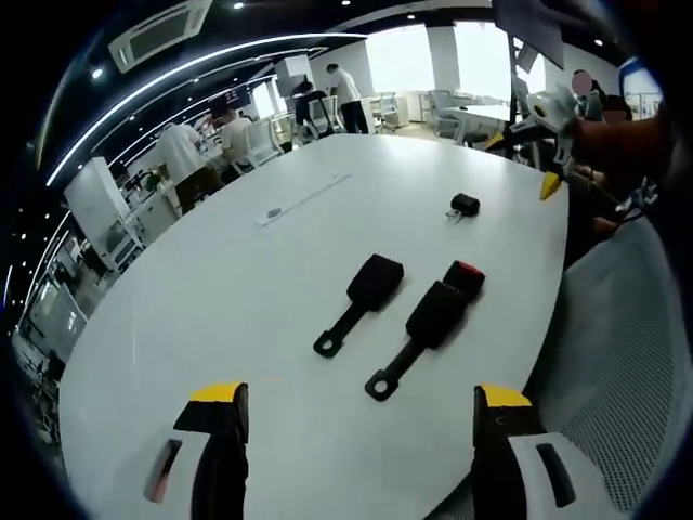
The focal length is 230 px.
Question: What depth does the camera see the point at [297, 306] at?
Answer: I'd estimate 32.2 centimeters.

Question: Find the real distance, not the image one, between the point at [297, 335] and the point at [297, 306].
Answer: Looks like 4.9 centimeters.

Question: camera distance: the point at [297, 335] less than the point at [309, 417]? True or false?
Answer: false

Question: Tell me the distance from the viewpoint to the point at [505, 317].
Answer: Roughly 25.1 centimeters from the viewpoint.

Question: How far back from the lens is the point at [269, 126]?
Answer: I'd say 203.9 centimeters.

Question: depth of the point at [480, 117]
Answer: Its depth is about 175.5 centimeters.

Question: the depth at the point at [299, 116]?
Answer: Maybe 233.3 centimeters.

